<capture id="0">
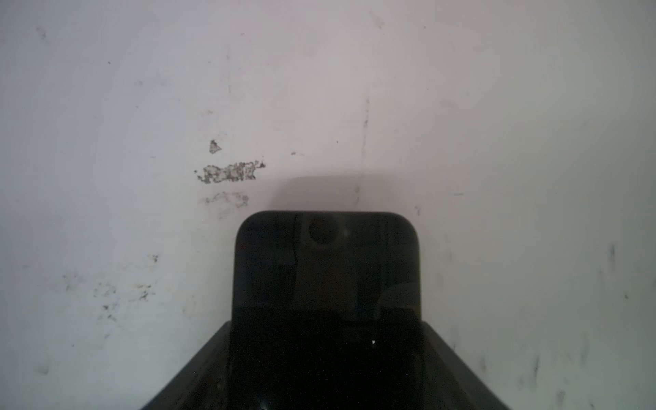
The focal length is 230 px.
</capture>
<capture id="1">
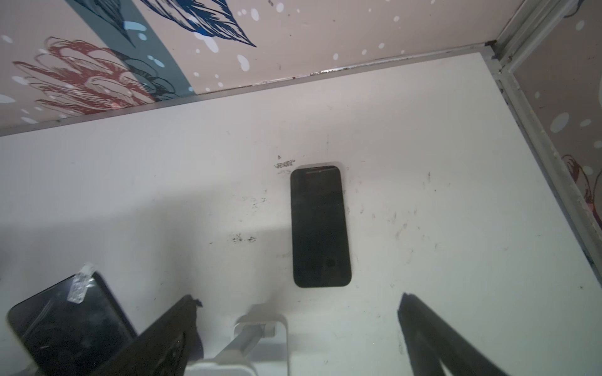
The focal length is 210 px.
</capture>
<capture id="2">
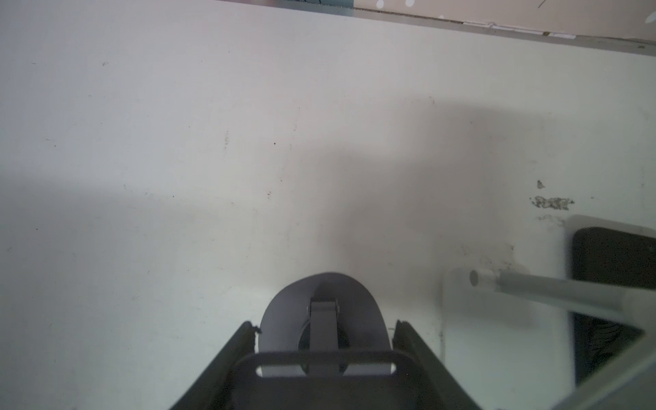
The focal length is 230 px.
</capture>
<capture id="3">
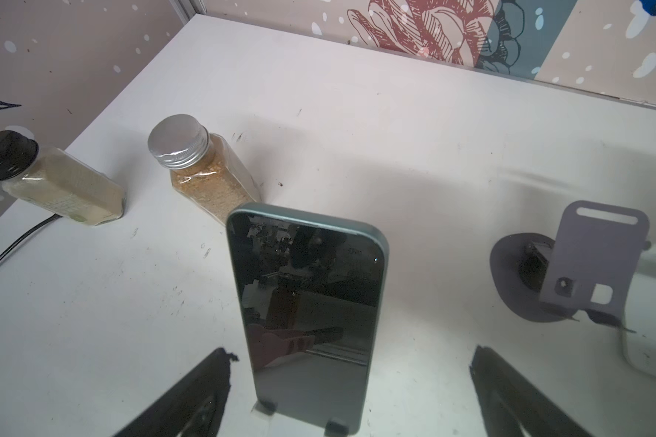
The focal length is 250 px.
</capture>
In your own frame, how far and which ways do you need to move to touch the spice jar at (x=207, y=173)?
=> left 0.124 metres, up 0.023 metres, forward 0.147 metres
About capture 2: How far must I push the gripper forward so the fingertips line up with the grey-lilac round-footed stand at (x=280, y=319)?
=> around 0.041 metres
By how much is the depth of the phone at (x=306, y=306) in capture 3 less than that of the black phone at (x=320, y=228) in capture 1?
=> 0.157 metres
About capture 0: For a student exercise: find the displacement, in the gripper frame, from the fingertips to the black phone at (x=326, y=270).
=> right 0.001 metres, up 0.028 metres, forward 0.004 metres
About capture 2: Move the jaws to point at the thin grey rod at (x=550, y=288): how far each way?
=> right 0.101 metres, up 0.009 metres
